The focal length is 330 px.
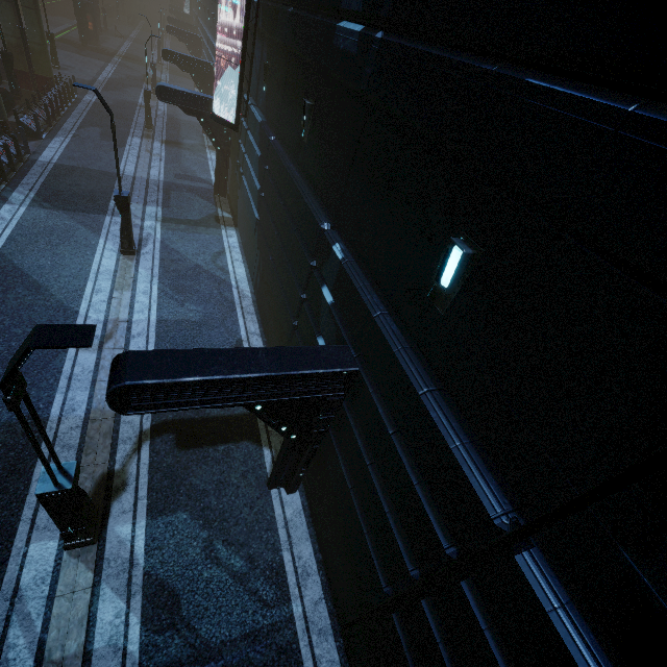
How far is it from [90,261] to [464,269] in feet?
46.8

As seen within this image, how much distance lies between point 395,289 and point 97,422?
8332mm

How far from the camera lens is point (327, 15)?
7.23m

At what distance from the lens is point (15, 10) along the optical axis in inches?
834

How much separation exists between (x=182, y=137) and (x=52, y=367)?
23673mm

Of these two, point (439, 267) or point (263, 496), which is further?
point (263, 496)

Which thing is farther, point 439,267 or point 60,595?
point 60,595

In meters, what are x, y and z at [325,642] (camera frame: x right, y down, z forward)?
(-0.16, 6.24, 6.74)

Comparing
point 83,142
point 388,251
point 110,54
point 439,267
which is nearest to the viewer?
point 439,267

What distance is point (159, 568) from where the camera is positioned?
6.82 m

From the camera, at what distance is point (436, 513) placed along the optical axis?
4105 mm

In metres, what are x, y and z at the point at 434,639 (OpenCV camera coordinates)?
(1.22, 3.72, 4.06)

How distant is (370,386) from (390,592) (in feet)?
10.1

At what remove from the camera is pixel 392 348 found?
480 cm

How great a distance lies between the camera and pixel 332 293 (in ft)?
21.7

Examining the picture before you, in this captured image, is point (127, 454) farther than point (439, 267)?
Yes

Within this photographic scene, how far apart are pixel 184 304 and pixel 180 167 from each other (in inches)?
552

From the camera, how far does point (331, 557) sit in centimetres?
727

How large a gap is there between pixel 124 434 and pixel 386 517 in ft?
23.3

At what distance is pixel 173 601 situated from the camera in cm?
652

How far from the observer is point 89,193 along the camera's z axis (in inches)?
640

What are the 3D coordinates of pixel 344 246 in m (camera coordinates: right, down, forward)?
(0.22, -1.72, 6.58)

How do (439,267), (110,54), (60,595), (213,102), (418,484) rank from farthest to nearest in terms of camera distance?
(110,54) > (213,102) > (60,595) > (418,484) > (439,267)
